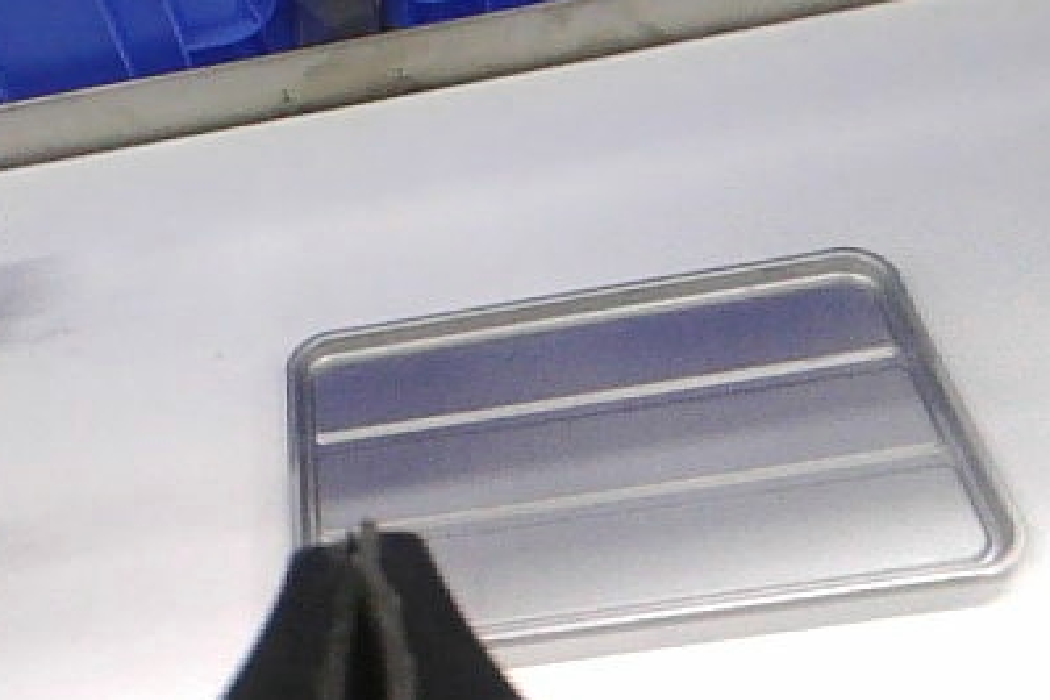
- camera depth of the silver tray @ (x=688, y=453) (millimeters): 458
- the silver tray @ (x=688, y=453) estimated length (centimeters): 23.0
